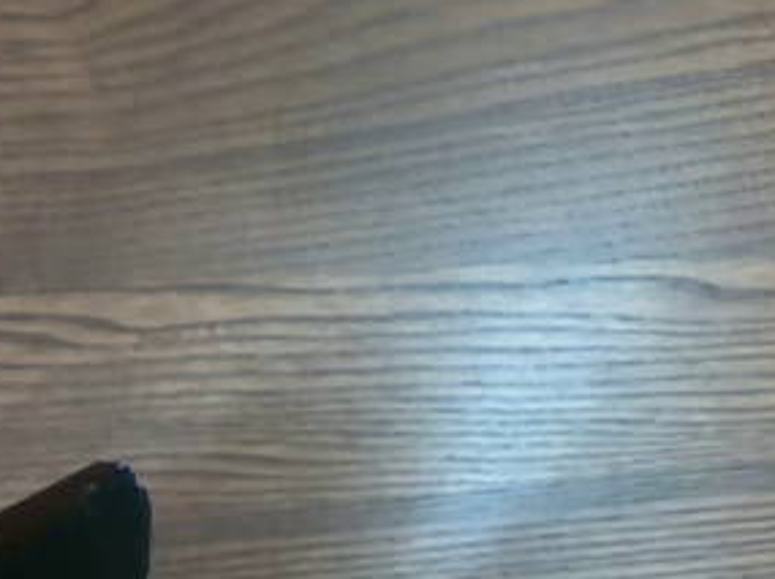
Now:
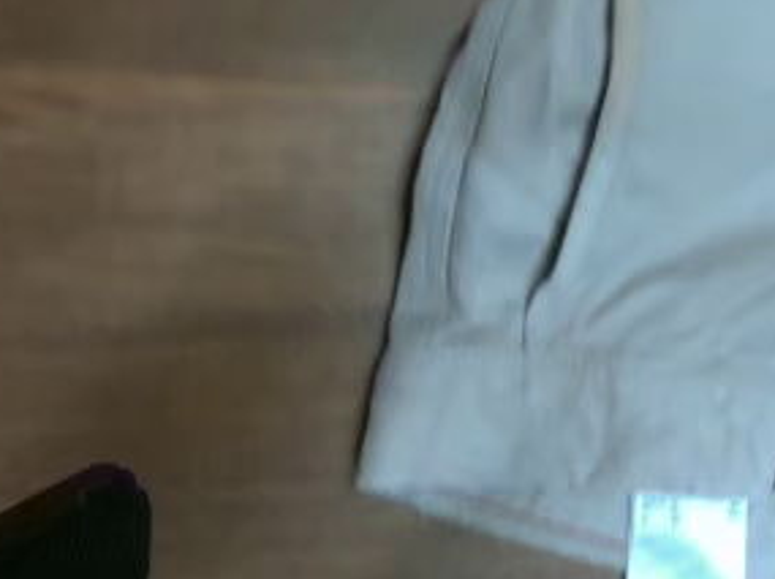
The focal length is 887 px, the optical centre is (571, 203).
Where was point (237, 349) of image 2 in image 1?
[253, 542]
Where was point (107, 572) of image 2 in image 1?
on the gripper
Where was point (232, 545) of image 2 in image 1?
out of view
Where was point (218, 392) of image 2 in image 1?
out of view
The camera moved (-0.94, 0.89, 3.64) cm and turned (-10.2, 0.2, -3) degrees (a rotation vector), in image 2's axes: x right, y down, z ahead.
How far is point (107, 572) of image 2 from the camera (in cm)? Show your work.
In image 1: it moves with the camera, so can't triangulate
Depth ≈ 8.8 cm
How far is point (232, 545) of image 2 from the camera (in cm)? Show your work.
In image 1: out of view, so can't triangulate
Depth ≈ 23.9 cm
